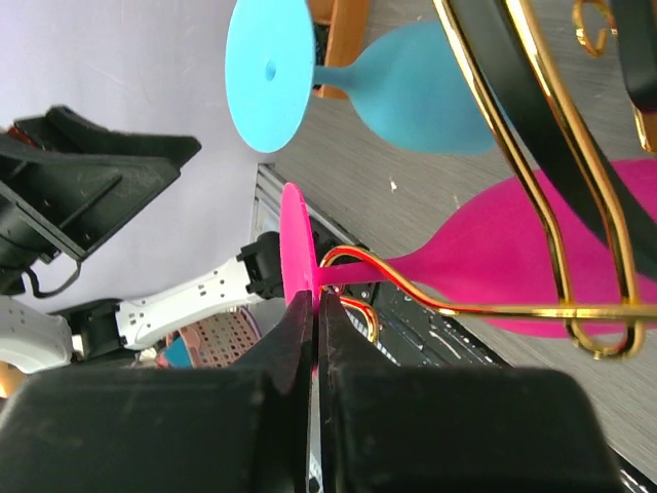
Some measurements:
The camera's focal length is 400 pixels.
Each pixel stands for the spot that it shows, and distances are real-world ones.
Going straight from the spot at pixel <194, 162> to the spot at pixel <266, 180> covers 0.140 m.
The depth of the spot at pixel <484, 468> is 0.030 m.
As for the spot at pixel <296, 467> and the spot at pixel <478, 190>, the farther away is the spot at pixel <478, 190>.
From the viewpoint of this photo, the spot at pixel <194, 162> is 0.758 m away.
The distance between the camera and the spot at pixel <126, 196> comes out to 0.255 m.
